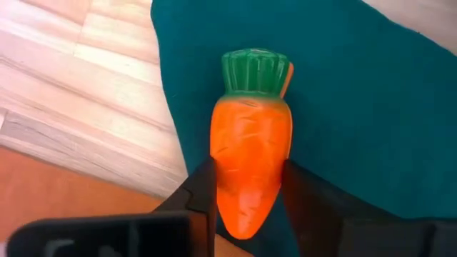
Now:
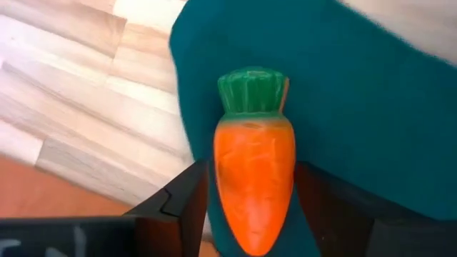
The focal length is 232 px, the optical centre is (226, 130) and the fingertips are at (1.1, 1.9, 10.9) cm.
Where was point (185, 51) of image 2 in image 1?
[168, 22]
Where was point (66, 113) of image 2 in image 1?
[30, 85]
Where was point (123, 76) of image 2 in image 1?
[94, 45]
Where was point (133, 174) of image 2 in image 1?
[108, 147]
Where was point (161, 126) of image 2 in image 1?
[139, 97]
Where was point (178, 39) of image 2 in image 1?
[161, 9]
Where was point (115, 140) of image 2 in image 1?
[87, 112]
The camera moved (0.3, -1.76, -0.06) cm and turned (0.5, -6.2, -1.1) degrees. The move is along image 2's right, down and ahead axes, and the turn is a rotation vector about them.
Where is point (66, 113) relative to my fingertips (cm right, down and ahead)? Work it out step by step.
In image 1: (30, 85)
Lens distortion: small
Corrected for the turn = (30, 85) rotated by (-0.5, 6.2, 1.1) degrees = (71, 87)
Shift in y = 87 - 113 = -26 px
Pixels from centre = 87 - 130 = -43 px
Depth = (focal length * move down - pixels from centre * move ahead) / shift = (232 * (-1.76) - (-43) * (-0.06)) / (-26) = (-408.32 - 2.58) / (-26) = -410.9 / (-26) = 15.8 cm
Right of the camera = (x - centre x) * depth / focal length = (66 - 226) * 15.8 / 232 = -10.9 cm
Down from the camera = (y - centre y) * depth / focal length = (113 - 130) * 15.8 / 232 = -1.2 cm
From the fingertips = (right, down, depth) - fingertips = (-10.9, -1.2, 15.8) - (1.1, 1.9, 10.9) = (-12.0, -3.1, 4.9) cm
Would closing now pinch that exact spot? no
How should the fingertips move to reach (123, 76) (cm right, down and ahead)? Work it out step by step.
In image 1: (94, 45)
Lens distortion: small
Corrected for the turn = (94, 45) rotated by (-0.5, 6.2, 1.1) degrees = (127, 50)
Shift in y = 50 - 76 = -26 px
Pixels from centre = 50 - 130 = -80 px
Depth = (focal length * move down - pixels from centre * move ahead) / shift = (232 * (-1.76) - (-80) * (-0.06)) / (-26) = (-408.32 - 4.8) / (-26) = -413.12 / (-26) = 15.9 cm
Right of the camera = (x - centre x) * depth / focal length = (123 - 226) * 15.9 / 232 = -7.1 cm
Down from the camera = (y - centre y) * depth / focal length = (76 - 130) * 15.9 / 232 = -3.7 cm
From the fingertips = (right, down, depth) - fingertips = (-7.1, -3.7, 15.9) - (1.1, 1.9, 10.9) = (-8.2, -5.6, 5.0) cm
Would closing now pinch that exact spot? no
